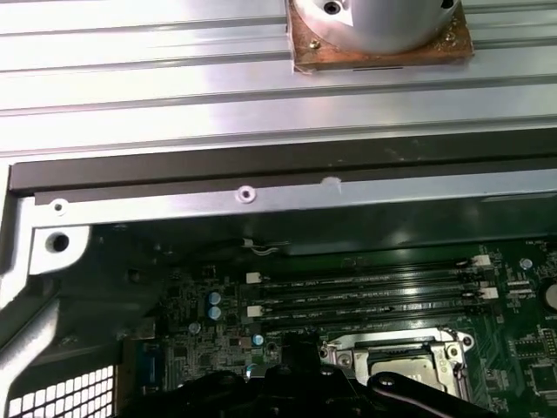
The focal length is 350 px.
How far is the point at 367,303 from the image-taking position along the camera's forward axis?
9.07 inches

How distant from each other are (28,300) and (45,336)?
13 mm

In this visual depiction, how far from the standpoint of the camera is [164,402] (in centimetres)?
9.8

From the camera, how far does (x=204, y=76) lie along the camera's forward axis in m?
0.298

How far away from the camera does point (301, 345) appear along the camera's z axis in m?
0.133

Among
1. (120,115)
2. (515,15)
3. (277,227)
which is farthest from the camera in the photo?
(515,15)

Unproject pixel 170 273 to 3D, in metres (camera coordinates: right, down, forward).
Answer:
(-0.074, 0.041, 0.237)

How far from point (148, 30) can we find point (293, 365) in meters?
0.319

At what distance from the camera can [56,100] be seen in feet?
0.945

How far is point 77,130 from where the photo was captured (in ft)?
0.916

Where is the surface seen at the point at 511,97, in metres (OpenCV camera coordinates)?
(0.200, -0.100, 0.291)

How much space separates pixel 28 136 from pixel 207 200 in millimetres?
268

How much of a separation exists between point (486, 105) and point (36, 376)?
0.347 m

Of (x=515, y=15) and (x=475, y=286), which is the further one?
(x=515, y=15)

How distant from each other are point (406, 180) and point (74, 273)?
0.103 meters

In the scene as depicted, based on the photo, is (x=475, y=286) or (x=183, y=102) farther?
(x=183, y=102)

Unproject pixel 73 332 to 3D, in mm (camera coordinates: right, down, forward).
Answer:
(-70, 41, 117)

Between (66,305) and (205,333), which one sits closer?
(66,305)

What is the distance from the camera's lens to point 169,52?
12.08 inches

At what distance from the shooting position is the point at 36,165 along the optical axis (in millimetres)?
95

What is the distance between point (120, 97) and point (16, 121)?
0.086 m

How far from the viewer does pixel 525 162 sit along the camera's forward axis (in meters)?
0.096

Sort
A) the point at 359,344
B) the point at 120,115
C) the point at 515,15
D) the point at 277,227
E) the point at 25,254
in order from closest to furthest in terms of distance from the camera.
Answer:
the point at 25,254 → the point at 277,227 → the point at 359,344 → the point at 120,115 → the point at 515,15
